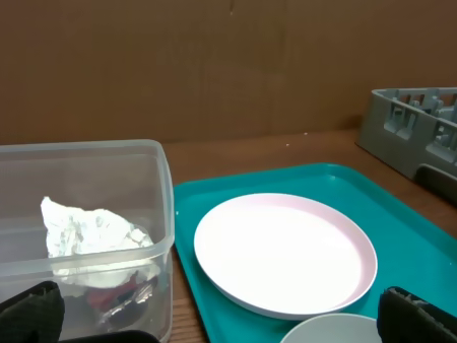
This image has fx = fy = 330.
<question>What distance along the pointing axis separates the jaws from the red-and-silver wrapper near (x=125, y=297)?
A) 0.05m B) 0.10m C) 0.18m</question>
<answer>B) 0.10m</answer>
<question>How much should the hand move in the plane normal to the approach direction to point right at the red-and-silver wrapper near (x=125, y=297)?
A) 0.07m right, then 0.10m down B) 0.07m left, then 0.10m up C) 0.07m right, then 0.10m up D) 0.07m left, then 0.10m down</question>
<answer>D) 0.07m left, then 0.10m down</answer>
